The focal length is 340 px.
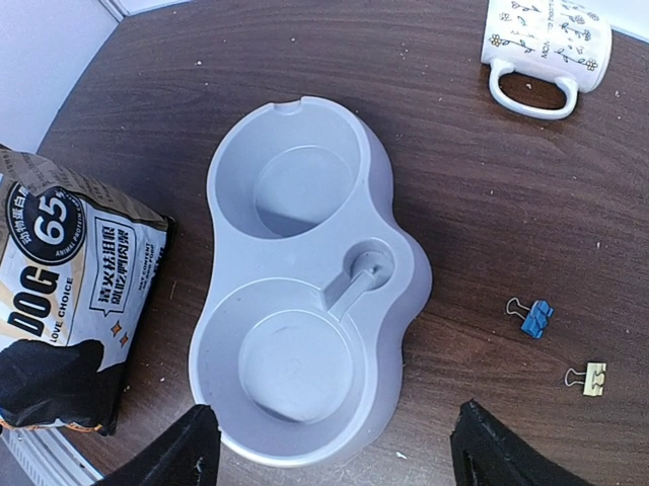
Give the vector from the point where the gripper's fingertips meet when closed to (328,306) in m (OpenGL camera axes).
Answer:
(-0.003, 0.008, -0.148)

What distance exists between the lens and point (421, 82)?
314 mm

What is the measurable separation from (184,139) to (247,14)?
0.228 meters

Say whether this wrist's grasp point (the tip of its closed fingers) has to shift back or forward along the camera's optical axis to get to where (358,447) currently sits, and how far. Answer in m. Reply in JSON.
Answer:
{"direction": "forward", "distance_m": 0.110}

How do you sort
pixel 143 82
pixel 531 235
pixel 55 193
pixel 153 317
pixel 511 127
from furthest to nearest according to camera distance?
1. pixel 143 82
2. pixel 153 317
3. pixel 511 127
4. pixel 531 235
5. pixel 55 193

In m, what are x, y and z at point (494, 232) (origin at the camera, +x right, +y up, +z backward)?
(0.132, 0.007, -0.255)

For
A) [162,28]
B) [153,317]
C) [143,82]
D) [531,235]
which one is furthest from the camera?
[162,28]

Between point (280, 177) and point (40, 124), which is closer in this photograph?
point (280, 177)

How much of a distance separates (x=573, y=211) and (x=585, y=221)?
14 millimetres

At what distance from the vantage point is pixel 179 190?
1.123ft

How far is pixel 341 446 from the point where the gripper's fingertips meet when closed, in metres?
0.120

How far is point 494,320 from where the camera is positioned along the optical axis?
235 mm

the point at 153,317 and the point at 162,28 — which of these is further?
the point at 162,28

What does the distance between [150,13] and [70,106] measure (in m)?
0.244

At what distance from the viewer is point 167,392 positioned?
10.94 inches

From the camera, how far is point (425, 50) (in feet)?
1.070

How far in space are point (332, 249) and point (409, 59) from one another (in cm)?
23.8

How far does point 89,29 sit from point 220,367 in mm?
793

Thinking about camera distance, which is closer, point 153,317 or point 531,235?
point 531,235

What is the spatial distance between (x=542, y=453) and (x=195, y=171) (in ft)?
1.364

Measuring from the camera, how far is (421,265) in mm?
225

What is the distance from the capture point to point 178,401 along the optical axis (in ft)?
0.895

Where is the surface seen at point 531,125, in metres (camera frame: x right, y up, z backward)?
(0.190, 0.109, -0.273)

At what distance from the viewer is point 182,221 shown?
33.0 cm

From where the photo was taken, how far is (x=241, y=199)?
294 mm

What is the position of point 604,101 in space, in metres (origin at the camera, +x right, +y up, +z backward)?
(0.290, 0.146, -0.260)

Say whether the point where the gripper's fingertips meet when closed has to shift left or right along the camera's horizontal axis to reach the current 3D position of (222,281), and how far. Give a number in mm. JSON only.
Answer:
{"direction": "left", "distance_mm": 79}
